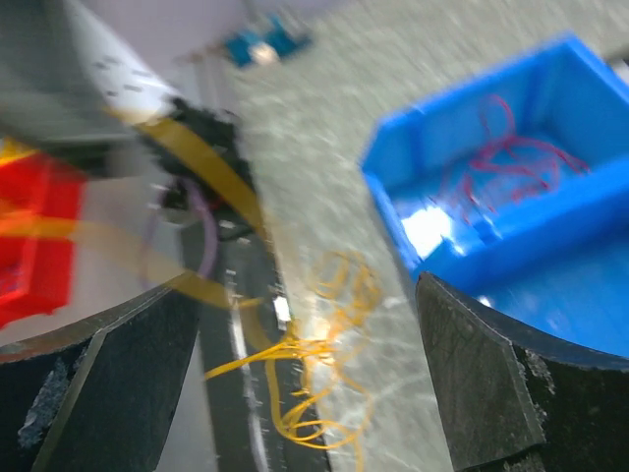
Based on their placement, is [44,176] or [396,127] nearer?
[396,127]

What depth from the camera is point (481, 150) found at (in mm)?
467

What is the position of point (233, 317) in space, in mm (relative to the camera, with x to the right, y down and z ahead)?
(-108, 101, 470)

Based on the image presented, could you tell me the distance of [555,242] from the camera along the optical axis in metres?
0.36

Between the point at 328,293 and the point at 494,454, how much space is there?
14.70 inches

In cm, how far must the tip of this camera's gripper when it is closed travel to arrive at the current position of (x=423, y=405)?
29.3

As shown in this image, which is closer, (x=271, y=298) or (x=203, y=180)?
(x=271, y=298)

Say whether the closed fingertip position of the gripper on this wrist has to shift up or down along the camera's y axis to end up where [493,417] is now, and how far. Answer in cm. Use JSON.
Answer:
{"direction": "down", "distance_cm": 2.1}

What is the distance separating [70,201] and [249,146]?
0.30 meters

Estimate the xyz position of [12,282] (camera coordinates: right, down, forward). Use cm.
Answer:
(-48.5, 7.6, 59.8)

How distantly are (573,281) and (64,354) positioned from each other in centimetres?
43.2

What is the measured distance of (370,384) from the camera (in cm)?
40.0

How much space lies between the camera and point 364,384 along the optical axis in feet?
1.32

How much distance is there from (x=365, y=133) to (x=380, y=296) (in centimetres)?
23.0

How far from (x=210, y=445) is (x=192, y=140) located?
339 mm

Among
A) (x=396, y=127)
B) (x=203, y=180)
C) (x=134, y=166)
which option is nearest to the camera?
(x=396, y=127)

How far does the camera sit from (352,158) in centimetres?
51.9

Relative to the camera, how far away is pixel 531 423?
67mm

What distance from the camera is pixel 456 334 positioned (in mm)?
105

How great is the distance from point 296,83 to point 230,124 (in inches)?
4.82

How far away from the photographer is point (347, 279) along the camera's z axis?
45.3 centimetres

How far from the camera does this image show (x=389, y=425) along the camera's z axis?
0.38 meters

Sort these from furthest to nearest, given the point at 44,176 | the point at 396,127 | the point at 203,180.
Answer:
the point at 44,176, the point at 203,180, the point at 396,127

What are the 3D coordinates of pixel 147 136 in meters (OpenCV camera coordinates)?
(-0.191, -0.107, 0.421)

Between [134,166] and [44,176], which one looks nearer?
[44,176]

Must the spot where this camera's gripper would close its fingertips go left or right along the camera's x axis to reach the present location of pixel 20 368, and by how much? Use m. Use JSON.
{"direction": "left", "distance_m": 0.043}

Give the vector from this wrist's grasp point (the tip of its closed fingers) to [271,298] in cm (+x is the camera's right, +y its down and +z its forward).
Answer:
(-5.6, 5.9, 32.1)
